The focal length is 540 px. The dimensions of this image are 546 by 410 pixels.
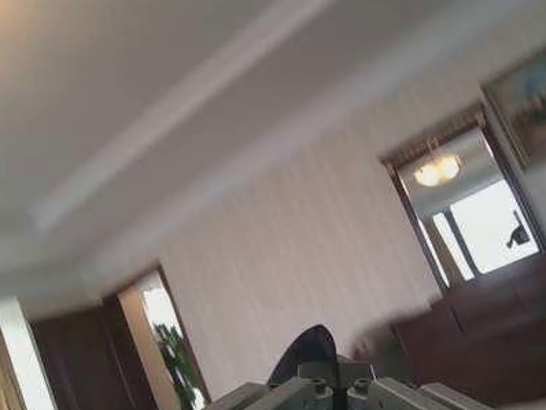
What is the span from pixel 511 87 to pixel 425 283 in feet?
4.248

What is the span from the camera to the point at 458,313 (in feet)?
9.329

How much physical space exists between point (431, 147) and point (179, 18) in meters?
1.677

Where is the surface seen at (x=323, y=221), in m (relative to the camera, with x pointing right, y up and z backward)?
(0.363, -0.122, -3.843)

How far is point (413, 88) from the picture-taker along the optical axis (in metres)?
3.452

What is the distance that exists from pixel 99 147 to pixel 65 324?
2104 millimetres

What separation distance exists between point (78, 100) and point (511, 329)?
255.2 centimetres

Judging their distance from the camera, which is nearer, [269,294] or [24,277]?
[269,294]

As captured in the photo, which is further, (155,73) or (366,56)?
(366,56)

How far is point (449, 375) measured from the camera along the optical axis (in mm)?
2870

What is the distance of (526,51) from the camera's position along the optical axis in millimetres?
3062

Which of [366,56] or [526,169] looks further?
[366,56]

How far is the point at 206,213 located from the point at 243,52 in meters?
1.799

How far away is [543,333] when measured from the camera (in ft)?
8.474

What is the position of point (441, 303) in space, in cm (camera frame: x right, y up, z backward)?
(93.5, -54.9, -290.4)

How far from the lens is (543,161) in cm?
300.0

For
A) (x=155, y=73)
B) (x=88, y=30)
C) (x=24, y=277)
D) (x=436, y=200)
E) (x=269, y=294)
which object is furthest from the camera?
(x=24, y=277)

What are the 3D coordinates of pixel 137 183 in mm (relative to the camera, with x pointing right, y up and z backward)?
(-960, 150, -3940)

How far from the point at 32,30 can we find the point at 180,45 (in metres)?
0.721

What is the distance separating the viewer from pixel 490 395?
2.731 meters

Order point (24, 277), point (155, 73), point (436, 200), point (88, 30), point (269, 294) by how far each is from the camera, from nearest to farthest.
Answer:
point (88, 30)
point (155, 73)
point (436, 200)
point (269, 294)
point (24, 277)

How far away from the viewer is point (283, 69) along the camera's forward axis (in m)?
3.191

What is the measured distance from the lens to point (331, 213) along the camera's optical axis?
3.805m
